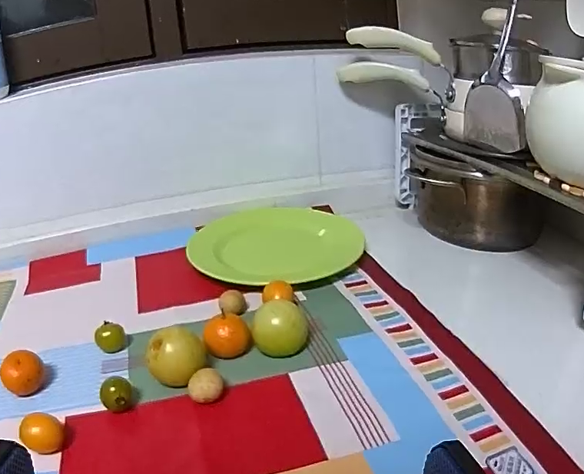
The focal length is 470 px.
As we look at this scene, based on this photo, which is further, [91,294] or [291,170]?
[291,170]

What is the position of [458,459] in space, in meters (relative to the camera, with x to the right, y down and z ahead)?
(0.039, 0.049, 0.094)

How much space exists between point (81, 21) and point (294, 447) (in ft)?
2.067

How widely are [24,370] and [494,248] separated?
0.570 metres

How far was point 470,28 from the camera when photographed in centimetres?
68.0

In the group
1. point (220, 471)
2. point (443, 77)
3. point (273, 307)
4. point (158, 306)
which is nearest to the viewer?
point (220, 471)

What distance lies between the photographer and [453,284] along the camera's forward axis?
0.523 metres

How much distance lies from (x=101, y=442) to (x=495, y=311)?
1.308ft

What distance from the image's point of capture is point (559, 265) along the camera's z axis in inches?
22.04

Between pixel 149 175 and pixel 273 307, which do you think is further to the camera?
pixel 149 175

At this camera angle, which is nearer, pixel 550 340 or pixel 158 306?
pixel 550 340

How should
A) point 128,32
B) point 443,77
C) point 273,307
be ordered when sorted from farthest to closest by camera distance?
point 443,77 > point 128,32 > point 273,307

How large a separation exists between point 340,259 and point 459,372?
0.711ft

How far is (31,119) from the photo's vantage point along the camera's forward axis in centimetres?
56.0

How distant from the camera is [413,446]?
0.991 ft

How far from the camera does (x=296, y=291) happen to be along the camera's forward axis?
516 mm

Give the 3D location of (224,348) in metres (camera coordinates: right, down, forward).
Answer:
(-0.057, 0.096, 0.394)

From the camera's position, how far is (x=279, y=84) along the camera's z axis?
2.163ft

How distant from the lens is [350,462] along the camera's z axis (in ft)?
0.959

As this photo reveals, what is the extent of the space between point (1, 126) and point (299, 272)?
445mm

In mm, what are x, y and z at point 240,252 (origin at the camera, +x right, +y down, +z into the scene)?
(-66, 20, 602)

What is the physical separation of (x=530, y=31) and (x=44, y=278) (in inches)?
30.09

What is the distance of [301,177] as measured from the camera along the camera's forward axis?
0.722 meters
